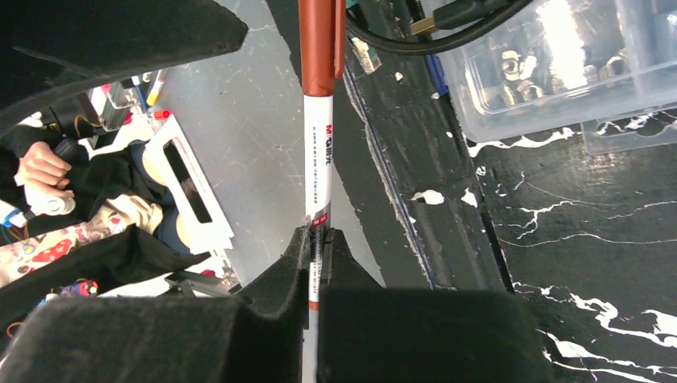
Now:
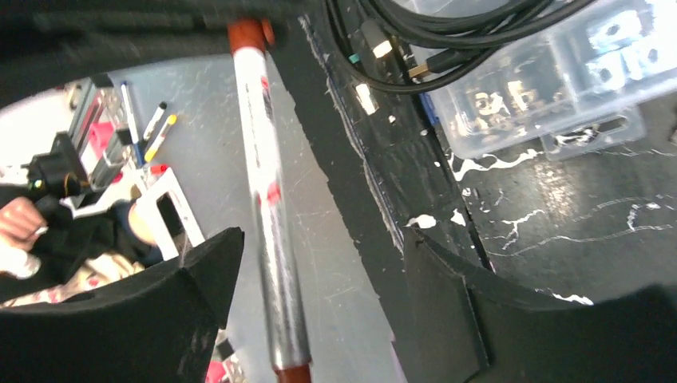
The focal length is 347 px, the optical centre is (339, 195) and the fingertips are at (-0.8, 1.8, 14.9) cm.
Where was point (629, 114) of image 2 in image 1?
out of view
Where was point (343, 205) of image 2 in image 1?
[344, 170]
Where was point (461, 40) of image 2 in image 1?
out of view
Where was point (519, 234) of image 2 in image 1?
[538, 225]
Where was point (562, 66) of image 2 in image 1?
[627, 18]
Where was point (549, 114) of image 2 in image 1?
[598, 89]
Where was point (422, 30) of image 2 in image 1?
out of view
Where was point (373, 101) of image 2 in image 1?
[373, 57]
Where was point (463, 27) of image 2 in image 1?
out of view
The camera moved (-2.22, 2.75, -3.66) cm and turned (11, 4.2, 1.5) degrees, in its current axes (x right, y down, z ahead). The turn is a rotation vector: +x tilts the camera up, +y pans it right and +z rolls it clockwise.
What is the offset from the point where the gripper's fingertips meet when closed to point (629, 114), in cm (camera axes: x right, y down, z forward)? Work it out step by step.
Same point in image 1: out of view, so can't triangulate
Depth by eye ≈ 16.3 cm
Right of the camera ≈ 13.8 cm
Down from the camera ≈ -3.8 cm
From the fingertips = (right, down, depth) - fingertips = (13.8, -3.8, 16.3) - (-0.8, 1.8, 14.9) = (14.6, -5.6, 1.4) cm
Between the fingers? no
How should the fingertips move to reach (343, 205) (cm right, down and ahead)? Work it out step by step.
Same point in image 1: (344, 170)
Lens distortion: small
With the camera's turn undone = (344, 170) rotated by (-11, -4.2, -1.5) degrees = (319, 237)
Disparity in y = 237 - 205 = 32 px
Pixels from centre = 237 - 195 = 42 px
Depth = (focal length × move down - pixels from centre × move ahead) / disparity = (347 × 2.75 - 42 × (-3.66)) / 32 = (954.25 - (-153.72)) / 32 = 1107.97 / 32 = 34.6 cm
Right of the camera = (x - centre x) × depth / focal length = (343 - 339) × 34.6 / 347 = 0.4 cm
Down from the camera = (y - centre y) × depth / focal length = (205 - 195) × 34.6 / 347 = 1.0 cm
From the fingertips = (right, down, depth) - fingertips = (0.4, 1.0, 34.6) - (-0.8, 1.8, 14.9) = (1.2, -0.8, 19.7) cm
Between the fingers? no
